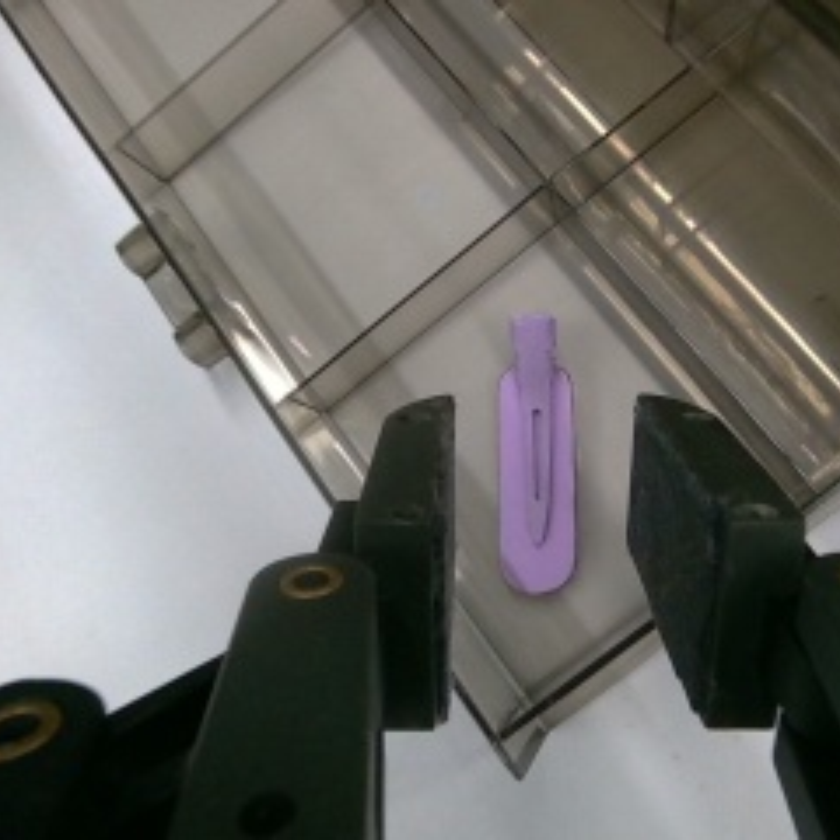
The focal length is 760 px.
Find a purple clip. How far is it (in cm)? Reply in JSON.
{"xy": [533, 393], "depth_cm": 14.9}
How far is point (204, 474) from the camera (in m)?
0.166
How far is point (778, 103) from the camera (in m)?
0.150
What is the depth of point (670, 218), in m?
0.155
